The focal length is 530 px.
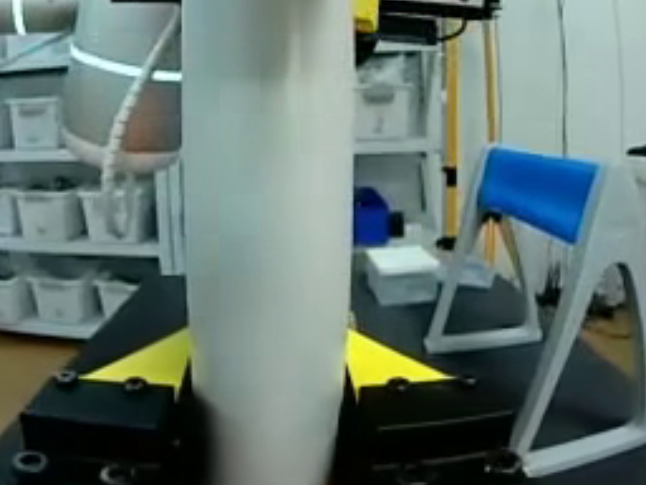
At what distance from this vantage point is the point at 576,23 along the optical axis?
8.499 ft

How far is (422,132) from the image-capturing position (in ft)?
8.42

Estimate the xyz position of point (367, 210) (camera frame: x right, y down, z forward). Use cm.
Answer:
(17.9, -12.6, 216.4)

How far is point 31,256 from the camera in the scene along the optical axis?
255.6 centimetres

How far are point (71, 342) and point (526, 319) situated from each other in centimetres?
230.3

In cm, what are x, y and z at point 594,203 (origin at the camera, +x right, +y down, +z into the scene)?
(20.9, -2.1, 37.2)

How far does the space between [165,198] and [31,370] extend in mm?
1012

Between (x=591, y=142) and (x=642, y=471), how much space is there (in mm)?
2770

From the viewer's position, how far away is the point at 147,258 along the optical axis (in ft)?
8.45

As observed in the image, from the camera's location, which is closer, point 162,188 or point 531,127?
point 162,188

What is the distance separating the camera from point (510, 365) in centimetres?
63.7

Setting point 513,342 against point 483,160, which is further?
point 513,342

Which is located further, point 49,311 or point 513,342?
point 49,311

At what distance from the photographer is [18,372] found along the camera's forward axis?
204.8cm

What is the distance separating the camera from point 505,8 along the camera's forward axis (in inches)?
100.25

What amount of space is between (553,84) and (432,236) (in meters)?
1.18

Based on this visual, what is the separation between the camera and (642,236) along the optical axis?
379 millimetres
